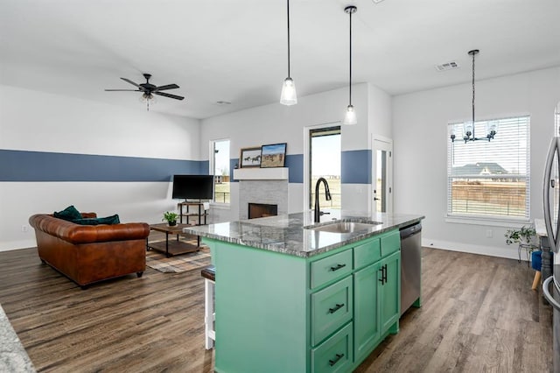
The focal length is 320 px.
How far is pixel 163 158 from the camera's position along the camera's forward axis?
7910 millimetres

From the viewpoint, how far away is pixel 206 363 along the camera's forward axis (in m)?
2.24

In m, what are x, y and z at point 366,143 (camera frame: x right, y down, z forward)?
(1.46, -0.73, 5.40)

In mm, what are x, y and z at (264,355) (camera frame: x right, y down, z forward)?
(-88, 963, 1826)

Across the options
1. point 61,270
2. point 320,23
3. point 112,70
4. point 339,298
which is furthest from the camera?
point 112,70

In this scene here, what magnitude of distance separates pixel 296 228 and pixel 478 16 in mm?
2944

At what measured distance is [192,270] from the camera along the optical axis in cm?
447

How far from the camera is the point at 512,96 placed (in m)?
4.98

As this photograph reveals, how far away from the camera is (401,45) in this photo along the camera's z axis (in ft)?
13.0

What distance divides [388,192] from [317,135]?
1736mm

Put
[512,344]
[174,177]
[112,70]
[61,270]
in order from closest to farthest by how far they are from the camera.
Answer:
[512,344], [61,270], [112,70], [174,177]

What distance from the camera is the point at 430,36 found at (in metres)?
3.71

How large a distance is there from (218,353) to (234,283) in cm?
51

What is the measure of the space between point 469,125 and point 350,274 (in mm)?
3757

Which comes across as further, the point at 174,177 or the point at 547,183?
the point at 174,177

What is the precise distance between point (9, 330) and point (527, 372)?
2816mm

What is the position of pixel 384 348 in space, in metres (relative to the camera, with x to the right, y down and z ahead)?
(0.79, 1.23, 2.42)

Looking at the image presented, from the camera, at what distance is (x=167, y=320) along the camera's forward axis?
2.91 meters

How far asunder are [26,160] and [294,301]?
6480 millimetres

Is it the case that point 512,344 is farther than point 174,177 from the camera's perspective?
No

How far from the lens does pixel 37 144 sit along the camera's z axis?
604cm

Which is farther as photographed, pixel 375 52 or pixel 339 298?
pixel 375 52

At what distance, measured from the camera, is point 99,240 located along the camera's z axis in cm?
369
